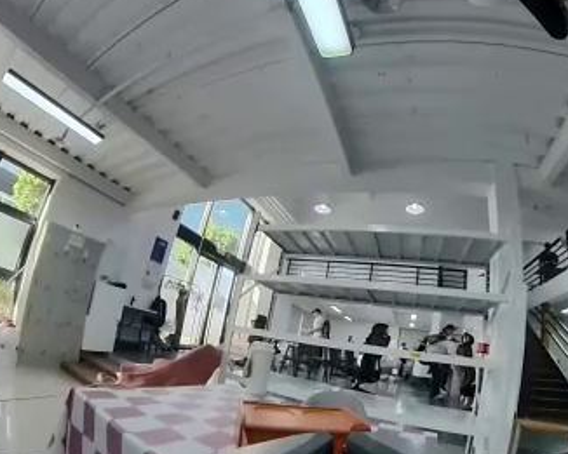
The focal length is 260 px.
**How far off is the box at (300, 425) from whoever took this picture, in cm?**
37.2 centimeters

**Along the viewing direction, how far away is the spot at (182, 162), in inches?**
127.9 inches

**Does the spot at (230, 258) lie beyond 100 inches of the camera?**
yes

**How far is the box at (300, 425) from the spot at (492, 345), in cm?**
183.3 centimeters

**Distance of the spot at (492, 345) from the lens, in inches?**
54.1 inches

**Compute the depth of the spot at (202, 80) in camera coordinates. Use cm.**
226.2 centimeters

